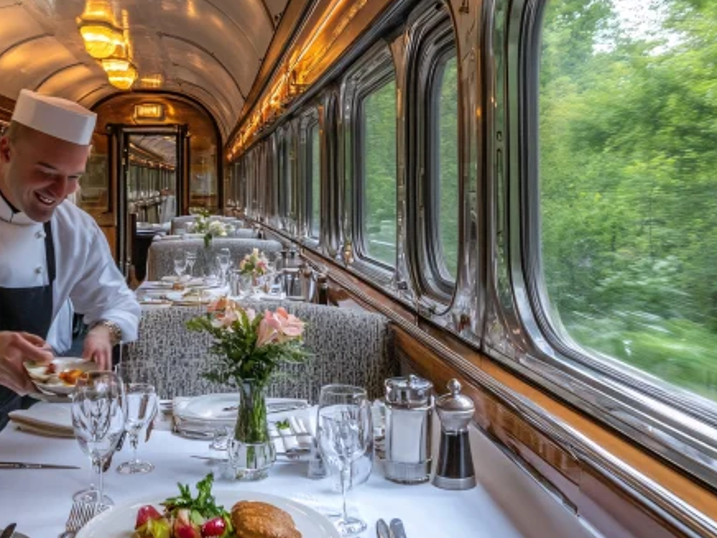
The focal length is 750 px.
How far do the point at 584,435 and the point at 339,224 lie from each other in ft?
10.9

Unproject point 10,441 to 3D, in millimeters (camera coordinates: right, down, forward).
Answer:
(-764, 379, 1587)

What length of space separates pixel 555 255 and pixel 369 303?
146 centimetres

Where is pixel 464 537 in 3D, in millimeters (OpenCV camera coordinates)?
(166, 426, 1209)

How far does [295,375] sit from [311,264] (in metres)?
2.81

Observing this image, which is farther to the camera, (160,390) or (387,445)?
(160,390)

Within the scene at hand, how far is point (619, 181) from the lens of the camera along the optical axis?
161 centimetres

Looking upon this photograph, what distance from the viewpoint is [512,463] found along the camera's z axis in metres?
1.39

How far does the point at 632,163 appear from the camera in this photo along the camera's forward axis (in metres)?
1.55

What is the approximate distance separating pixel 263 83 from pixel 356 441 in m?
6.54

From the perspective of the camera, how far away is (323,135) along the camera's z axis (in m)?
4.71

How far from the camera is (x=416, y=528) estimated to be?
123cm

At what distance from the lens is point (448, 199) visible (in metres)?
2.87

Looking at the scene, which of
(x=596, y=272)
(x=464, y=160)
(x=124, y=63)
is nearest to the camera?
(x=596, y=272)

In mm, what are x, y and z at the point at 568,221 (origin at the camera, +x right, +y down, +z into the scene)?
(486, -111, 1816)

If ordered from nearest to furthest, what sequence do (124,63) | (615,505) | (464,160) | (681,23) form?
(615,505) < (681,23) < (464,160) < (124,63)

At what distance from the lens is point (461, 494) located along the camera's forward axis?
1.41m

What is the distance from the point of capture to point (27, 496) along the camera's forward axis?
4.20ft

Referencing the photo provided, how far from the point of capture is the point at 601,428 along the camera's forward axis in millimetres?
1409

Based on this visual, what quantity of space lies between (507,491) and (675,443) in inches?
12.1

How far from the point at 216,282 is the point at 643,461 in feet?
12.8

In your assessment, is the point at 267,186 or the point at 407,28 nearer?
the point at 407,28

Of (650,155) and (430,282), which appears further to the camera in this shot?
(430,282)
